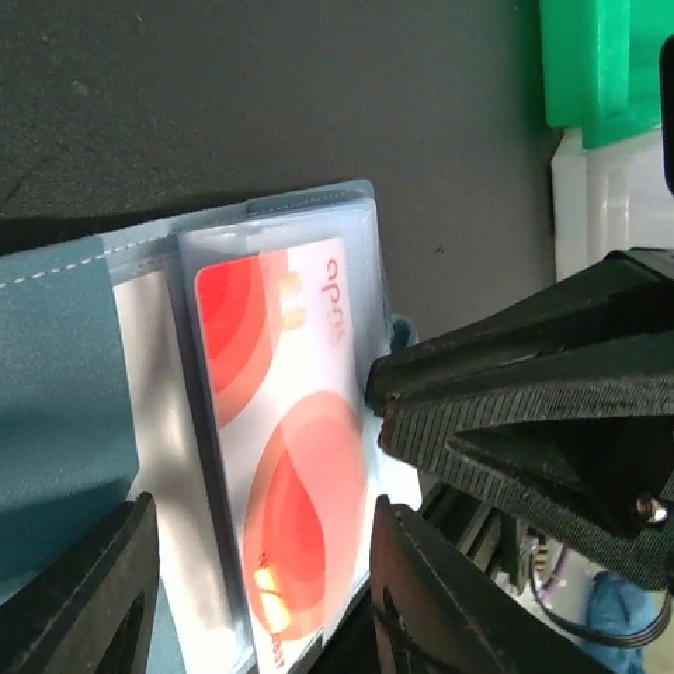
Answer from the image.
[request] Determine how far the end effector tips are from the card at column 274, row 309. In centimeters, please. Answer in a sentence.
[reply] It's 4 centimetres.
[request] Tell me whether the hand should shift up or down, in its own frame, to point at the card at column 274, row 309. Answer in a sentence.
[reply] The gripper should go up.
